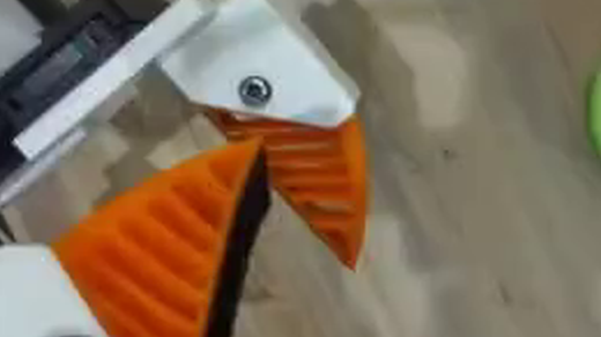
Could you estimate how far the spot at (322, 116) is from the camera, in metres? The spot at (322, 116) sits about 0.277 m away.
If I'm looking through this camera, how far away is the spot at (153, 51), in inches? I'd estimate 10.4 in.
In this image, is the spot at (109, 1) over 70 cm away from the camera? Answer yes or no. No
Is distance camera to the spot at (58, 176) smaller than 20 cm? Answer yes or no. No
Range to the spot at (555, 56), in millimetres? Its depth is about 421 mm.
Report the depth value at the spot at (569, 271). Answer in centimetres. Around 44.4 cm.
